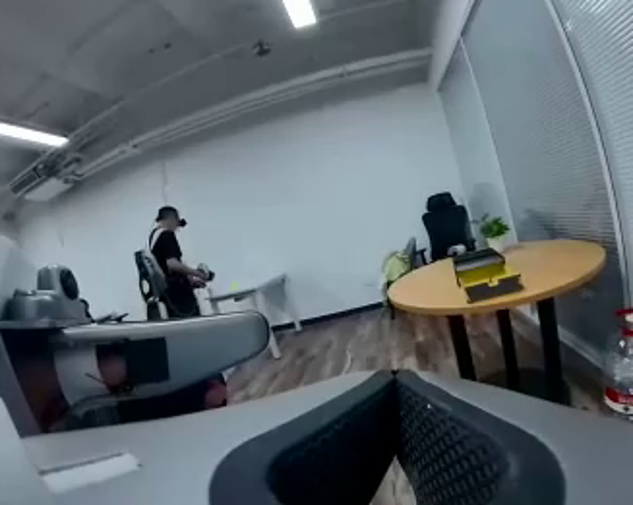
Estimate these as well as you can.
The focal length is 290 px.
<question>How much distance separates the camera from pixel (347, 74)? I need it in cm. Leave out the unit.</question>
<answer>288.1</answer>
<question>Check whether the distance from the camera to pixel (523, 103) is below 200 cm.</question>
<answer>Yes.</answer>
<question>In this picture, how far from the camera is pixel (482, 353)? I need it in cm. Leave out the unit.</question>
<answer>176.4</answer>
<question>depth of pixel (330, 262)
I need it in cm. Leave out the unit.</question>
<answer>362.8</answer>
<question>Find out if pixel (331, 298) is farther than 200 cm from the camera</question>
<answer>Yes.</answer>
